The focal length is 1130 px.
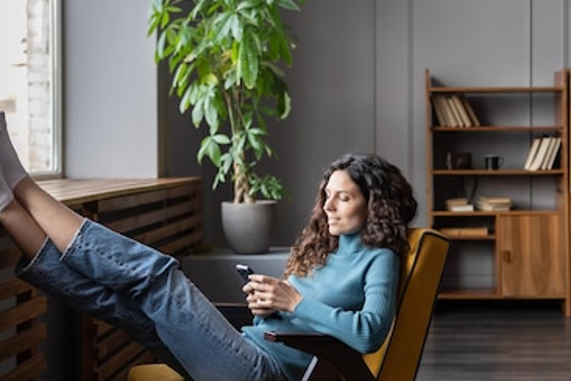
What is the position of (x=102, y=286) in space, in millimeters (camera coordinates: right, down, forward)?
(-471, 247, 2915)

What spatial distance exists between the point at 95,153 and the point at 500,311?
3.13 m

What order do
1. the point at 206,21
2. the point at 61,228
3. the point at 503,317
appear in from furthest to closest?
the point at 503,317, the point at 206,21, the point at 61,228

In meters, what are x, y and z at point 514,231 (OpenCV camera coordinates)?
(1.51, 0.27, 7.42)

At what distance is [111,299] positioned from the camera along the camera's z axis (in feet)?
9.59

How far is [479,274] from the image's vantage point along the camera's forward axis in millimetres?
7813

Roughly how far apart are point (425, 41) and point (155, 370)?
4.97 metres

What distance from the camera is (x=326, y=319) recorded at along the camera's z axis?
2.98 meters

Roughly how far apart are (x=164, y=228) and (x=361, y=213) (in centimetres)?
193

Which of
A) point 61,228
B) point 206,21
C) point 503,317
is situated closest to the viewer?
point 61,228

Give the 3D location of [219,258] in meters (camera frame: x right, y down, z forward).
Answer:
(-0.32, 0.33, 5.42)

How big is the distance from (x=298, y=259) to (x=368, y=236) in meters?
0.28

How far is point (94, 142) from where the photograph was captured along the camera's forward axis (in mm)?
5704

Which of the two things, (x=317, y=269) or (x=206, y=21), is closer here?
(x=317, y=269)

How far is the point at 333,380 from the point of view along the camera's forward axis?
290 cm

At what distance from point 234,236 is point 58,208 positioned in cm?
288

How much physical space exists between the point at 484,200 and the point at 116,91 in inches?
116

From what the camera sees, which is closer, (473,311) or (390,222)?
(390,222)

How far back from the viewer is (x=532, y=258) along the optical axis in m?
7.39

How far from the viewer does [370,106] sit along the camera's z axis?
7.89m

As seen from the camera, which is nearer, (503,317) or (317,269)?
(317,269)

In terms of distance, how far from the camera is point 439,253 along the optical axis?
10.4 ft

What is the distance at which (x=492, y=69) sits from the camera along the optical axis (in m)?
7.79
